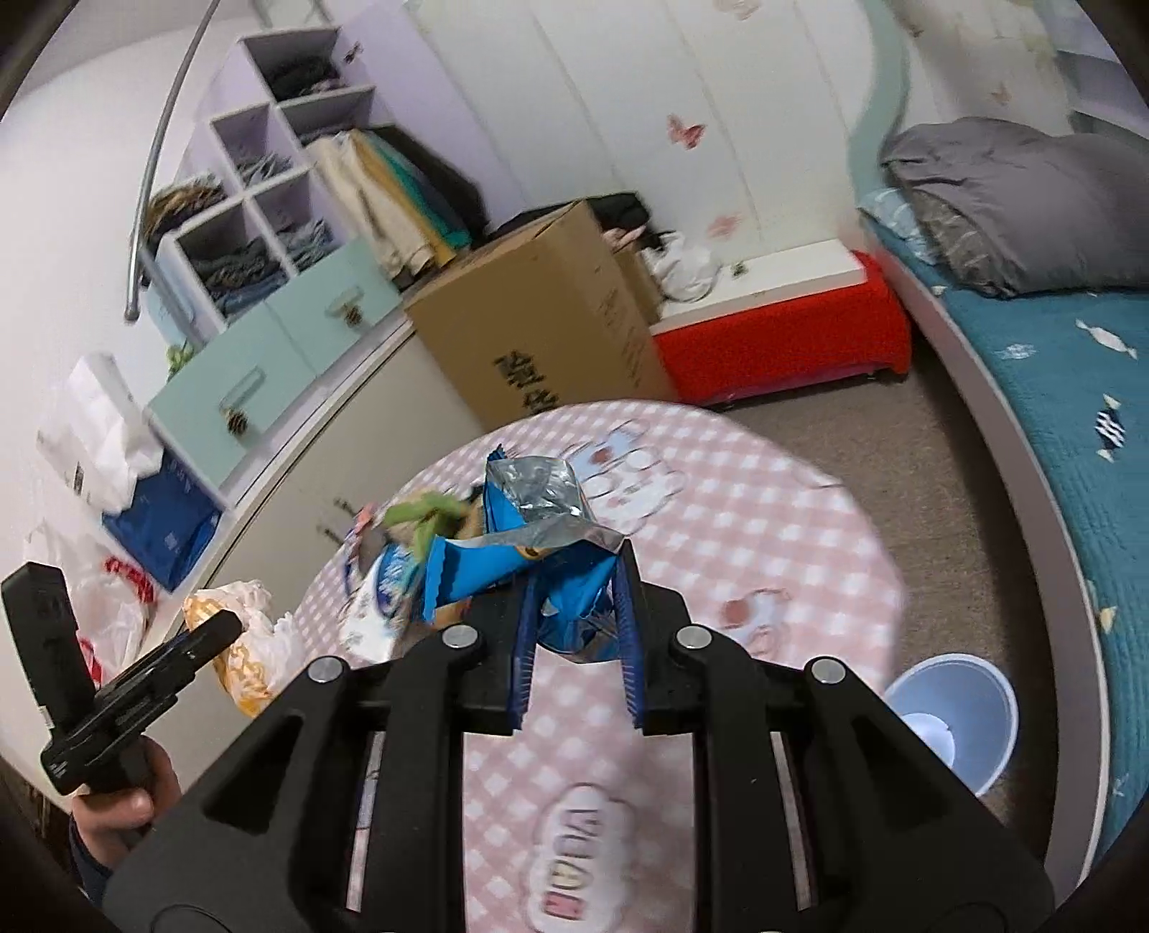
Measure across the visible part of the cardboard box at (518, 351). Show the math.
Real span ≈ 51.7 cm
Opposite edges: (453, 383), (631, 297)
Span in the image = √((631 - 453)² + (383 - 297)²) = 198 px
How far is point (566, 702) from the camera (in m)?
0.223
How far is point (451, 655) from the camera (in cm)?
7.5
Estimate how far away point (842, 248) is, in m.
1.121
